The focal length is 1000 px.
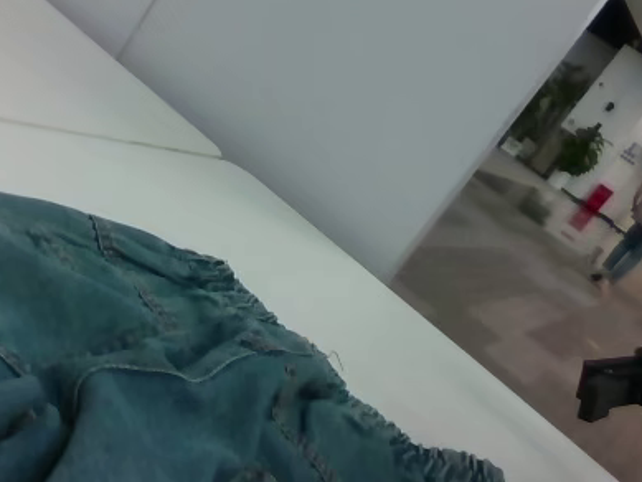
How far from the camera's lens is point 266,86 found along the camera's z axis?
41.11 inches

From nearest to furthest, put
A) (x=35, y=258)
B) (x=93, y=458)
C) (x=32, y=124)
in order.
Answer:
1. (x=93, y=458)
2. (x=35, y=258)
3. (x=32, y=124)

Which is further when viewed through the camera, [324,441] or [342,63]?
[342,63]

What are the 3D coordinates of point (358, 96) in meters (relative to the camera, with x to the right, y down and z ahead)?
(0.038, -0.145, 1.011)

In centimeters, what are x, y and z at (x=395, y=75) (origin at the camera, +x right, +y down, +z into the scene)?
(7.3, -16.4, 99.8)

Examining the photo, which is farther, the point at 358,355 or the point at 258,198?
the point at 258,198

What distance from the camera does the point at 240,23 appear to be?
105.2 centimetres

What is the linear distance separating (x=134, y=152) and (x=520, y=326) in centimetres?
313.4

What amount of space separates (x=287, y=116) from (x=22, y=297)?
60.5 centimetres

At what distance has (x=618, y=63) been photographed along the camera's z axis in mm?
5457

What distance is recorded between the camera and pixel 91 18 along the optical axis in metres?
1.114

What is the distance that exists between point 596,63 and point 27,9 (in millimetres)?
4868

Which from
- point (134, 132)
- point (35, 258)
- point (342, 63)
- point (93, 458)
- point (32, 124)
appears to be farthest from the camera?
point (342, 63)

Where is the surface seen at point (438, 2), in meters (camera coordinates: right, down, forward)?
(0.112, -0.230, 0.981)

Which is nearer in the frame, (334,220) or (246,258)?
(246,258)

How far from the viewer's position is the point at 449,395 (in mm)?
779

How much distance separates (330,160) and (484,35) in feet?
0.626

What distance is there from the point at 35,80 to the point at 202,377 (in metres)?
0.447

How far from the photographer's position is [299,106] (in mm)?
1033

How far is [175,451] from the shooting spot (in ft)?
1.362

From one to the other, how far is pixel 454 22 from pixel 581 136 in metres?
4.754

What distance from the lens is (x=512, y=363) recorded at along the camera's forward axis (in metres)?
3.284

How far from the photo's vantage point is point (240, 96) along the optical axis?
3.461ft
